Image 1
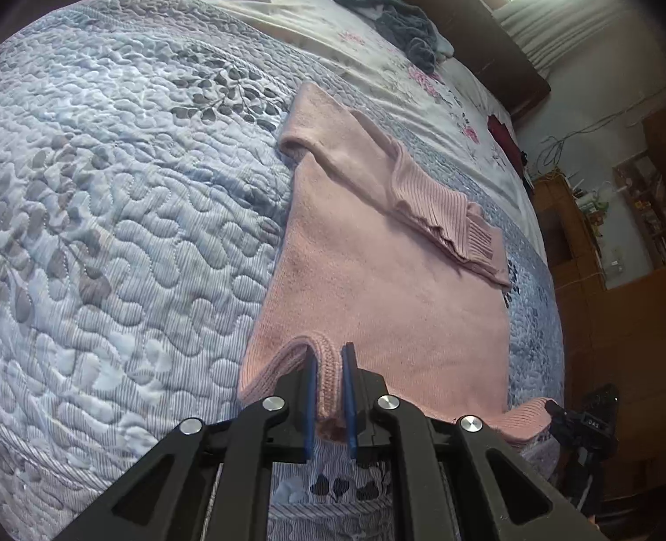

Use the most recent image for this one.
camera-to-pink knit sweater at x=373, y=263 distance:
28.8 cm
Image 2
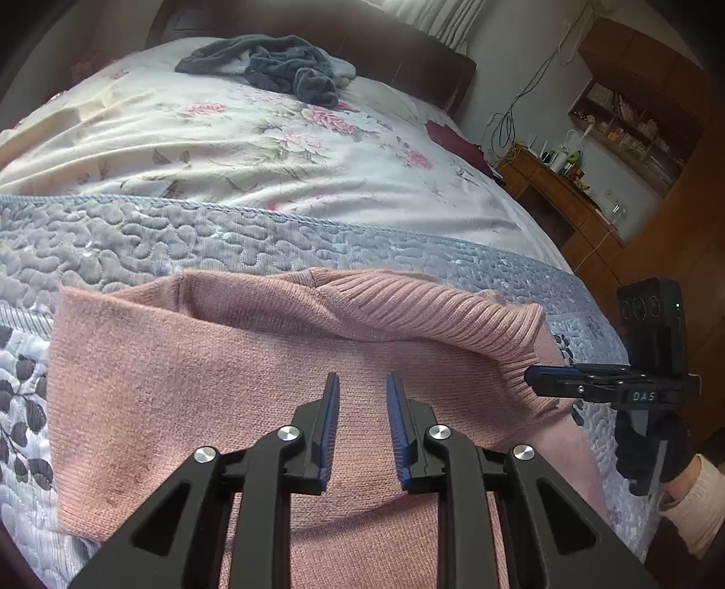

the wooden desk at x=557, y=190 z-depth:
144.8 cm
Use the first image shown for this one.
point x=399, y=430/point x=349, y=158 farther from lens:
Point x=349, y=158
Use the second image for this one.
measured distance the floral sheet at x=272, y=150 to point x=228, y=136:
8.2 cm
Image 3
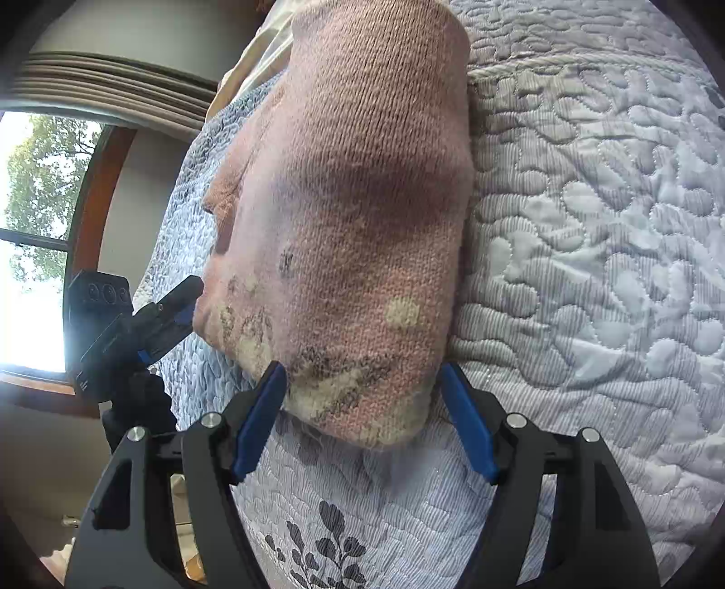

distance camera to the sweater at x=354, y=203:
10.5 cm
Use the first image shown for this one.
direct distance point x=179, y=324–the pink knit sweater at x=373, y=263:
20.1 cm
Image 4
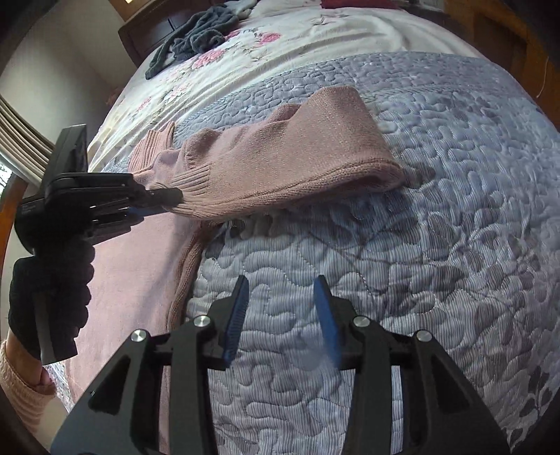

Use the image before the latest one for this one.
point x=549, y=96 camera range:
10.1 cm
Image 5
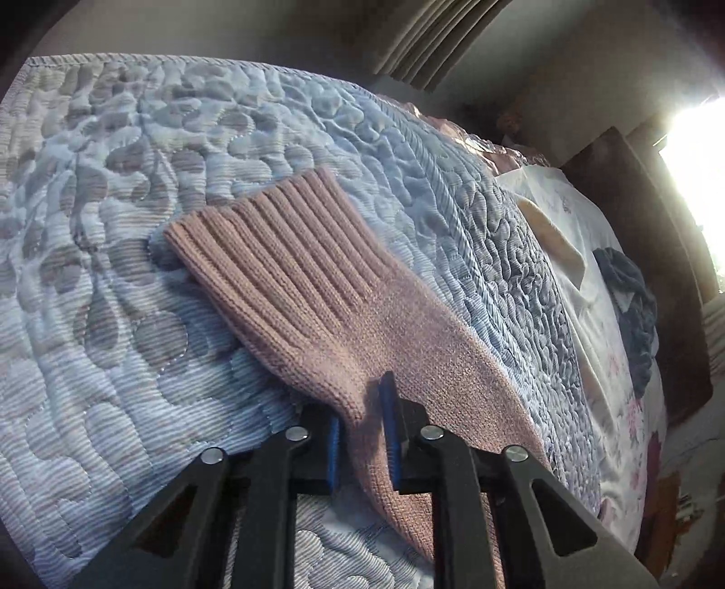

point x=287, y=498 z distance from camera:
5.2 cm
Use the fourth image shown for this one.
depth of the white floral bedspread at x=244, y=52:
47.0 cm
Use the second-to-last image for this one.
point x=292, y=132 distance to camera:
18.8 cm
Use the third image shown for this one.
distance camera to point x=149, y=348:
18.3 cm
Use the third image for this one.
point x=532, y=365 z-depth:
10.0 cm
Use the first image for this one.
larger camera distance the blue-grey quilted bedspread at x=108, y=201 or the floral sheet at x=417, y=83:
The floral sheet
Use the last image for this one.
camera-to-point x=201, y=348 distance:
8.7 cm
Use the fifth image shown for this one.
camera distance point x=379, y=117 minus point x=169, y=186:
9.9 cm
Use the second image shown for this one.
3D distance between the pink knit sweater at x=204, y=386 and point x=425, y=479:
13.2 cm
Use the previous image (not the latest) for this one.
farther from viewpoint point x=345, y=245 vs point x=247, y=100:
Point x=247, y=100
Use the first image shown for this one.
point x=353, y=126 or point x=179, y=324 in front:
Point x=179, y=324
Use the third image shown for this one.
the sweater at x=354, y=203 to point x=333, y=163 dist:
1.8 cm
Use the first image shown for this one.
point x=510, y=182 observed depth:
86.1 cm
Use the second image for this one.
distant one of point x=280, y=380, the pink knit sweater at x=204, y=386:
Point x=280, y=380
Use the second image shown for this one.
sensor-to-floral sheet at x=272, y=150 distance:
37.6 cm
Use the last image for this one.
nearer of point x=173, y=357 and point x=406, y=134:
Point x=173, y=357
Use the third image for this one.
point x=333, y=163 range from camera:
10.0 cm
